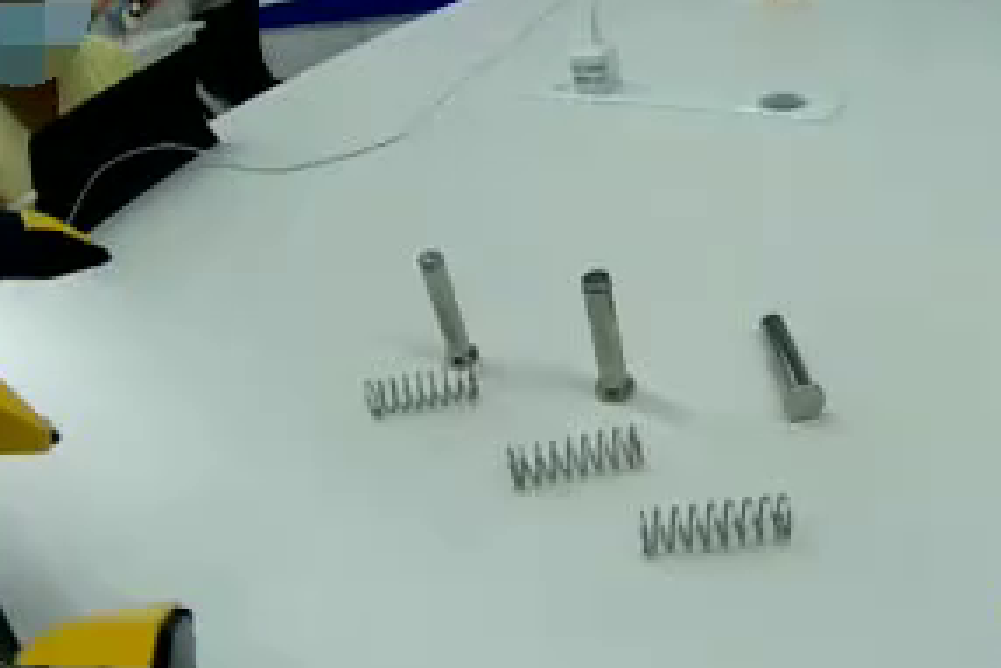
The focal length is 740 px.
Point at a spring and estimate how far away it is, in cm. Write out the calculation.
Pixel: (600, 452)
Edge pixels: (509, 470), (643, 444)
Span in the image = √((643 − 509)² + (470 − 444)²) = 136 px
Physical span ≈ 5.3 cm
Distance from the camera = focal length × physical span ÷ span in the image = 740 × 5.3 ÷ 136 = 28.8 cm
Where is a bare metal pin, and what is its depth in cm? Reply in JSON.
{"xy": [435, 264], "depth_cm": 31.6}
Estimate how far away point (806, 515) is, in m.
0.242
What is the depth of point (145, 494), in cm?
28.8
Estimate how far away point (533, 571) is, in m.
0.239
